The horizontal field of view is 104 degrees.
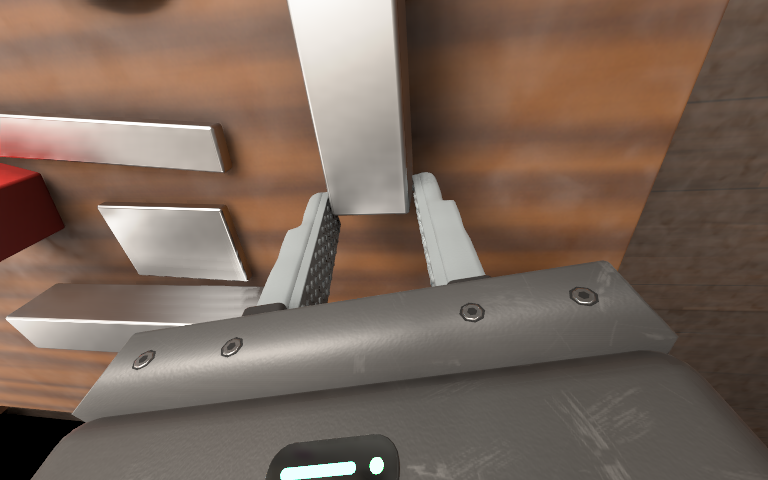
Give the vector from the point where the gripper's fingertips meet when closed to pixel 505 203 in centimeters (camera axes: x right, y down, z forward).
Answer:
(7.3, -0.1, 1.9)

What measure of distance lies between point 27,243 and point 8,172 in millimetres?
46

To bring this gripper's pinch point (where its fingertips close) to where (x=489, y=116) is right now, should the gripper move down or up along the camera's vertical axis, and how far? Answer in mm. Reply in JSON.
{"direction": "up", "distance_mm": 40}

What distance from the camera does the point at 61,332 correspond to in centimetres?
22.8

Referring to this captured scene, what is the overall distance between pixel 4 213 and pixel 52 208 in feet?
0.087

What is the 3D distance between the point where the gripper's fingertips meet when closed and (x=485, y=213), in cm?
6.8

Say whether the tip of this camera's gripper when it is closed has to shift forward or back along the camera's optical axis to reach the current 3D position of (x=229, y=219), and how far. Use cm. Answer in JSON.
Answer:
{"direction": "forward", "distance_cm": 4.6}

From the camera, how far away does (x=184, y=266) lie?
22.0 cm

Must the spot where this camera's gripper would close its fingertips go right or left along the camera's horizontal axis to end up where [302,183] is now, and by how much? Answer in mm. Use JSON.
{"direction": "left", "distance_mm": 44}

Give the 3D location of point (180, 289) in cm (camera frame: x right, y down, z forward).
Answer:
(-15.7, 3.8, 23.5)

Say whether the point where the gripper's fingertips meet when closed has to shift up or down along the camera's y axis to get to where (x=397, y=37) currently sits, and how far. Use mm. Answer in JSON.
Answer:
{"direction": "up", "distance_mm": 47}

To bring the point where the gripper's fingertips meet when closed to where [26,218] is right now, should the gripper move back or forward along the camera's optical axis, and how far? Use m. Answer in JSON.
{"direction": "forward", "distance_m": 0.046}

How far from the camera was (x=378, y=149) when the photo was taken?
0.394ft

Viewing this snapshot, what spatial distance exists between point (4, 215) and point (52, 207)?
2.7 cm

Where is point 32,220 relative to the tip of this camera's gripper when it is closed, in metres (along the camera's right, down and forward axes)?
(-0.228, 0.007, 0.050)

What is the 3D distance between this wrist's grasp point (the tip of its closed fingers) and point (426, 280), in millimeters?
82

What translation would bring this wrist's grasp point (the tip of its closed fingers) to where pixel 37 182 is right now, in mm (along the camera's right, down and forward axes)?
(-222, -18, 47)

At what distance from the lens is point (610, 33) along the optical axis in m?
0.124

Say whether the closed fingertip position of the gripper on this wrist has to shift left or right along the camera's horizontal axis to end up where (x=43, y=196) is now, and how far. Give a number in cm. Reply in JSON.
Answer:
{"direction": "left", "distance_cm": 22.4}

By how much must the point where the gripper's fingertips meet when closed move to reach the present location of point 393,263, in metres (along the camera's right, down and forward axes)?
(0.011, 0.035, 0.053)
